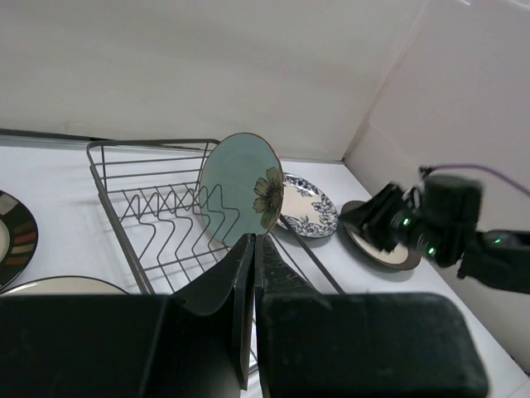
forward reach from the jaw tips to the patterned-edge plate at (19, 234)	164 millimetres
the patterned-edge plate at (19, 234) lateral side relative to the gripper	left
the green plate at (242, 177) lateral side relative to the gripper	left
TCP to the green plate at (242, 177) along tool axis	304 millimetres
